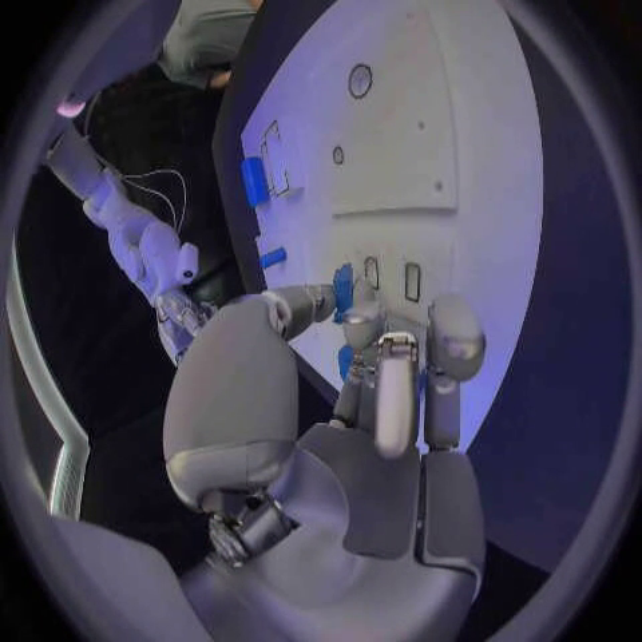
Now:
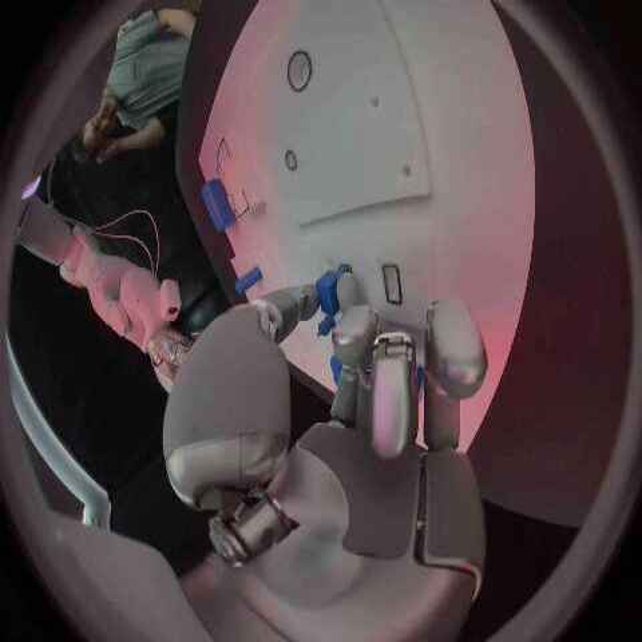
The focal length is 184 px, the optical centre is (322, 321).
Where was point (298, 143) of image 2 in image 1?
[348, 143]
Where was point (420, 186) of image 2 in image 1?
[448, 200]
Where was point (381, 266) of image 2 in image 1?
[405, 265]
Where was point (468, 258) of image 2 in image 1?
[481, 271]
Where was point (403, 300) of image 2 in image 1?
[420, 299]
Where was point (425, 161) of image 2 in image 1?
[455, 180]
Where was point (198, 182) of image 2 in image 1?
[237, 157]
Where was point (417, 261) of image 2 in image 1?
[437, 265]
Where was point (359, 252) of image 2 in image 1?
[386, 248]
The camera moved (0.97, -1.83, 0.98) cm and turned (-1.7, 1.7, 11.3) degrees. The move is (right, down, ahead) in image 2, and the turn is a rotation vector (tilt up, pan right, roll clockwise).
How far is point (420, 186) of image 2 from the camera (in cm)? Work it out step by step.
Same point in image 1: (448, 200)
Lens distortion: too large to triangulate
Depth by eye ~ 7.0 cm
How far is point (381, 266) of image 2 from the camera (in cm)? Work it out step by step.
Same point in image 1: (405, 265)
Lens distortion: too large to triangulate
Depth by eye ~ 11.1 cm
